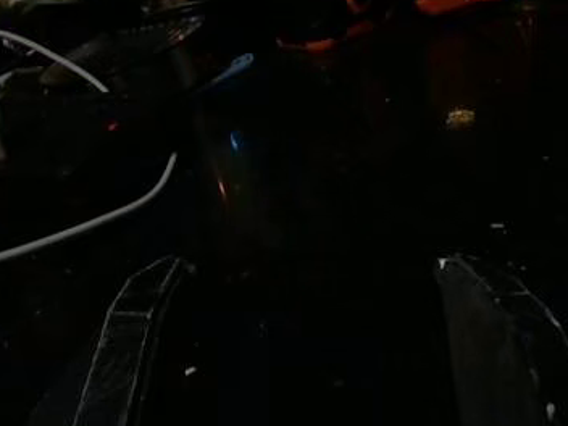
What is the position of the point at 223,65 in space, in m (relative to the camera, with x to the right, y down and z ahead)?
(-0.044, -0.105, 0.461)

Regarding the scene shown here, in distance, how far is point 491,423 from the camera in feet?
0.278

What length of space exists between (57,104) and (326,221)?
21.0 cm

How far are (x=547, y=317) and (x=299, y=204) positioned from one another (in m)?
0.185

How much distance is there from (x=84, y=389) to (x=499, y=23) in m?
0.385

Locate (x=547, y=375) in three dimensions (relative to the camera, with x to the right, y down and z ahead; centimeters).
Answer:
(3.0, 1.8, 7.5)

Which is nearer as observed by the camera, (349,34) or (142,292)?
(142,292)

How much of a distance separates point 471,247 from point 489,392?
0.426ft

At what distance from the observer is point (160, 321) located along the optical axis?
0.082m

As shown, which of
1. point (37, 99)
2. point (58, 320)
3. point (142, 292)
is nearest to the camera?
point (142, 292)

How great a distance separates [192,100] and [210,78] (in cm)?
3.9

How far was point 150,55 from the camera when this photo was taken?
1.386 ft

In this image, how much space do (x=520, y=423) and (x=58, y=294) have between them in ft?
0.682

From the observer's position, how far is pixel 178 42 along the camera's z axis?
430 mm

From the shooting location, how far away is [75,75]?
1.360ft

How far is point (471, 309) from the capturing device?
95 millimetres

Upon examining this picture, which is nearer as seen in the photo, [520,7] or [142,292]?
[142,292]

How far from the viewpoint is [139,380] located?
0.073 meters

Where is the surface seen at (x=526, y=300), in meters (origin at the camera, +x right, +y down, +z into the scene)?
(0.032, 0.012, 0.087)

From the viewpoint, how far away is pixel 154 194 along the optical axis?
12.02 inches

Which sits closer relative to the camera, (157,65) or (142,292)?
(142,292)

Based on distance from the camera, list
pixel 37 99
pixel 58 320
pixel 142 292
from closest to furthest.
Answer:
pixel 142 292, pixel 58 320, pixel 37 99

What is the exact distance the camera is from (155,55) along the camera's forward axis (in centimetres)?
42.2
